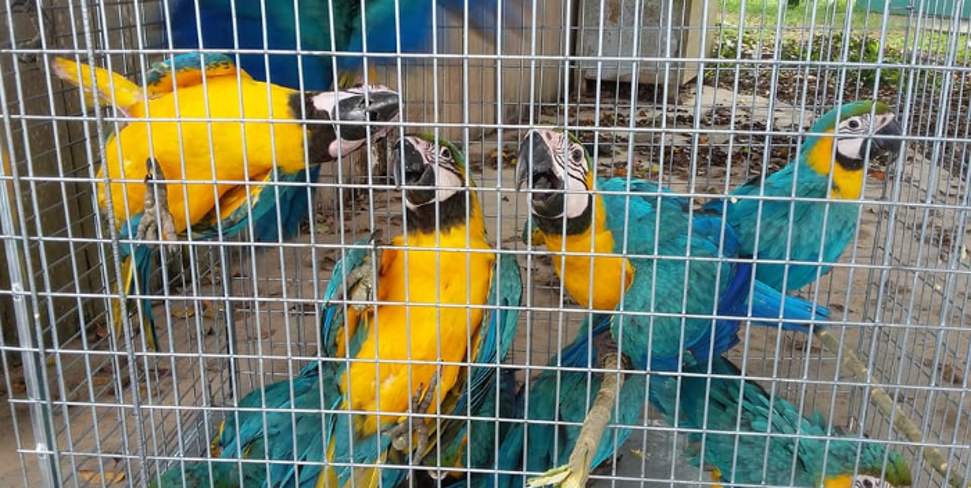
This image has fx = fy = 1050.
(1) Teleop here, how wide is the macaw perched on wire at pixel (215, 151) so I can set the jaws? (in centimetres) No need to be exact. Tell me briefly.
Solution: About 18 centimetres, judging by the image.
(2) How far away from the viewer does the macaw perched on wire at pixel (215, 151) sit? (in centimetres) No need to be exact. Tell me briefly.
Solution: Roughly 104 centimetres from the viewpoint.
